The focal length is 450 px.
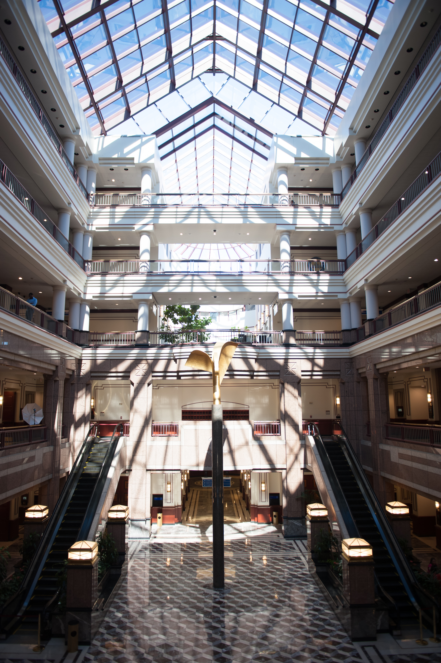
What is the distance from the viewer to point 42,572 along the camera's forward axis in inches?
587

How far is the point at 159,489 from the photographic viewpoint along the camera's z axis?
25750mm

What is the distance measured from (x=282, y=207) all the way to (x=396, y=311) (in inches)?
408

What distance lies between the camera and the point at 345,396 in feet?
78.1

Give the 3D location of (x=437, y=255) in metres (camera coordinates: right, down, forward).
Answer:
(8.58, -3.02, 17.67)

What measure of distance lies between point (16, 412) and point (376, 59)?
25.4 m

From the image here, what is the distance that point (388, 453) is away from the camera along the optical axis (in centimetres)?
1898

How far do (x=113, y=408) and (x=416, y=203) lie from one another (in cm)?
2064

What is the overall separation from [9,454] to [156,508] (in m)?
11.5

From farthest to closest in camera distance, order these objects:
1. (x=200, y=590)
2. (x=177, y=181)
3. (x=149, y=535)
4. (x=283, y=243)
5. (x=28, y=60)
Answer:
(x=177, y=181), (x=283, y=243), (x=149, y=535), (x=28, y=60), (x=200, y=590)

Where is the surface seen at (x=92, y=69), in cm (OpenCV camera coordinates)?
(-631, -1287, 2202)

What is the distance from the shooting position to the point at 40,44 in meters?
17.3

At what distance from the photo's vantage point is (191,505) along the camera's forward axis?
28891mm

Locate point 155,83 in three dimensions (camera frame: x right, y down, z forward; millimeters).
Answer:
(-3726, -14271, 25797)

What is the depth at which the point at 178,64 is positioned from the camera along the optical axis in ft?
84.0

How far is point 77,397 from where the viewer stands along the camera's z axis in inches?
918

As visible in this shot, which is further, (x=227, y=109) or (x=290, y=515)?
(x=227, y=109)

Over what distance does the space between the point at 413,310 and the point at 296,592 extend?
10.8 m

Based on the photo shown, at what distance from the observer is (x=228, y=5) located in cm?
2270

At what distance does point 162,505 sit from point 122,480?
9.49 ft

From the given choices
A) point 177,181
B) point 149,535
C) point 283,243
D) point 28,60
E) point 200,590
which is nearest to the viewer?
point 200,590

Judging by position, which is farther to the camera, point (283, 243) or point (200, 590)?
point (283, 243)

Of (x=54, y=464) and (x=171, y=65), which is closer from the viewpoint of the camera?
(x=54, y=464)
